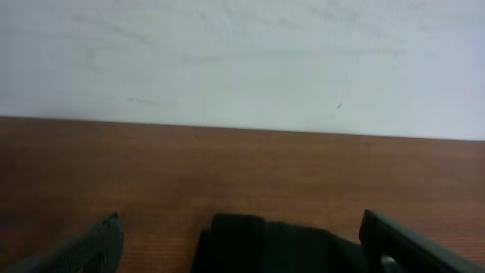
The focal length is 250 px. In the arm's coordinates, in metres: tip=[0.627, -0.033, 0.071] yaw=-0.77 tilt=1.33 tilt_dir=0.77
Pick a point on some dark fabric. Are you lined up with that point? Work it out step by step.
Dark fabric: pixel (246, 245)
Spot straight below the gripper: below the image
Gap right in the image ≈ 0.013 m
Gap up in the image ≈ 0.028 m
Image right, in the arm's axes = (cos(yaw), sin(yaw)) = (cos(-0.77), sin(-0.77)) = (0.718, -0.696)
Image up, in the arm's axes = (-sin(yaw), cos(yaw)) = (0.696, 0.718)
Move = gap right * image right + gap up * image up = 0.013 * (0.718, -0.696) + 0.028 * (0.696, 0.718) = (0.029, 0.011) m
Target = tip + move = (0.627, -0.033) + (0.029, 0.011) = (0.656, -0.022) m
Distance to move = sqrt(0.029^2 + 0.011^2) = 0.031 m
Lined up (within 0.02 m)? 0.031 >= 0.02, so no
